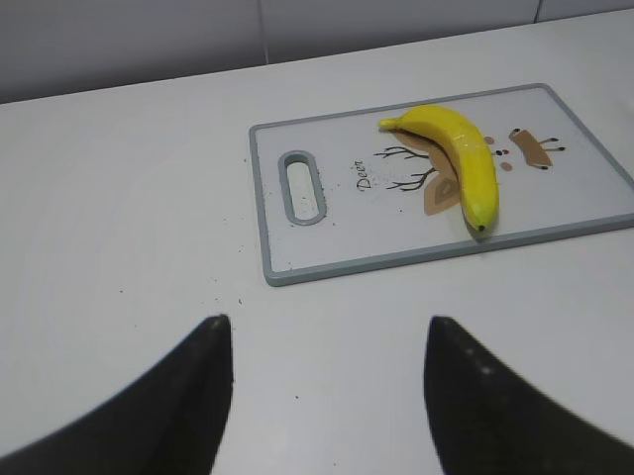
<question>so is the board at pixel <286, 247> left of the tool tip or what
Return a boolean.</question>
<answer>True</answer>
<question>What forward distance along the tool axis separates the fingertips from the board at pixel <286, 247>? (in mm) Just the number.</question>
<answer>307</answer>
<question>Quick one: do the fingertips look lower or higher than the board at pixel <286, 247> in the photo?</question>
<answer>Lower</answer>
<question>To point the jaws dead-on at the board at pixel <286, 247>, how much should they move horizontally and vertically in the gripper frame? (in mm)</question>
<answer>left by 34 and down by 105</answer>
